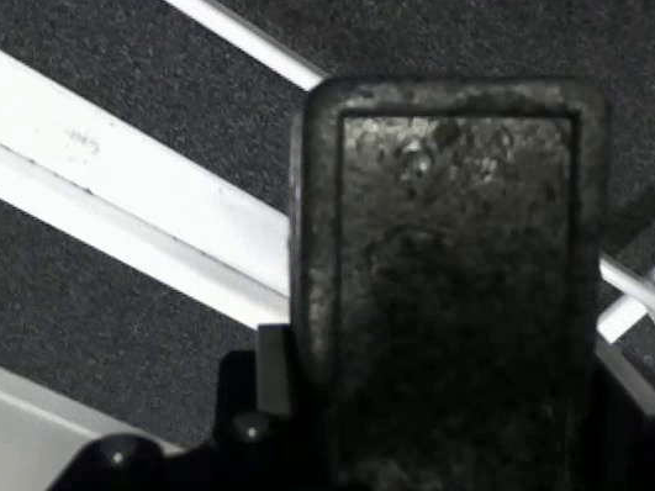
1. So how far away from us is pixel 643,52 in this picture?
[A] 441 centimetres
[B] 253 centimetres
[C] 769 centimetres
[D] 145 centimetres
D
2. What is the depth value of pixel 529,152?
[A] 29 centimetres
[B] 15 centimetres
B
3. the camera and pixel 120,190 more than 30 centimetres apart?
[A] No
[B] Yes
B
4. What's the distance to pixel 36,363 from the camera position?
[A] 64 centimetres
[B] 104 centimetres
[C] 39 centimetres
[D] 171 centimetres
D
